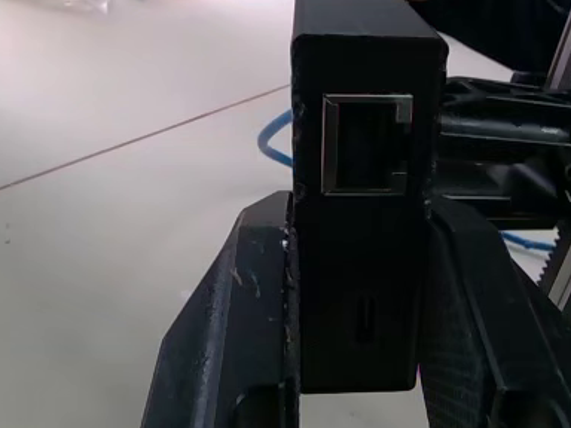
Guess how far pixel x=136, y=3 is from the lens. (in m) Answer in JSON.
Answer:
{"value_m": 0.473}
Guess how far pixel x=365, y=306 is from the lens. (in m) Answer in JSON.
Answer:
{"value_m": 0.089}
Guess how far pixel x=458, y=309 is from the lens. (in m) Answer in JSON.
Answer:
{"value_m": 0.069}
Guess how far pixel x=421, y=289 is from the lens. (in m) Answer in JSON.
Answer:
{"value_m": 0.087}
Guess how far pixel x=420, y=355 is from the lens. (in m) Answer in JSON.
Answer:
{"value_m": 0.090}
Guess how far pixel x=310, y=67 is from the lens. (in m) Answer in JSON.
Answer:
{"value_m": 0.080}
Pixel x=310, y=67 to pixel x=136, y=3, how far (m)? Answer in JSON.
Answer:
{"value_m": 0.441}
How far would I have to move to get from pixel x=295, y=64 to pixel x=365, y=306 in a straight line (m)? Answer in JSON.
Answer:
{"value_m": 0.037}
